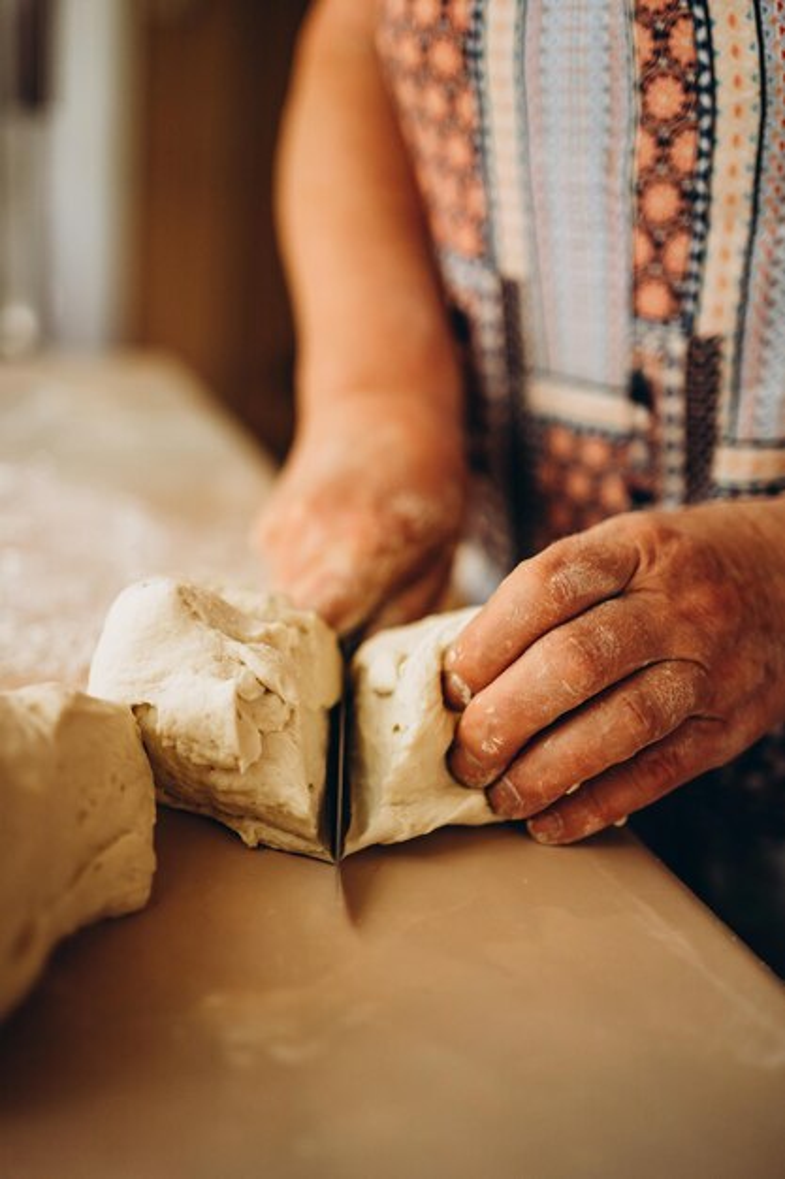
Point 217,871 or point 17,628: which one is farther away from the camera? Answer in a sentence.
Ranking point 217,871 and point 17,628 by depth, the farther comes out as point 17,628.

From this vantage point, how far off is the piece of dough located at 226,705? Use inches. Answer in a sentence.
The piece of dough located at 226,705 is at a depth of 18.8 inches.

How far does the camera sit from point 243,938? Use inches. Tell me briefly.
The scene depth at point 243,938 is 18.2 inches.

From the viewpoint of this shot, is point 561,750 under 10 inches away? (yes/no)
No

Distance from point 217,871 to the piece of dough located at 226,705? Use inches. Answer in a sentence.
In the real scene, the piece of dough located at 226,705 and point 217,871 are separated by 2.3 inches, point to point.

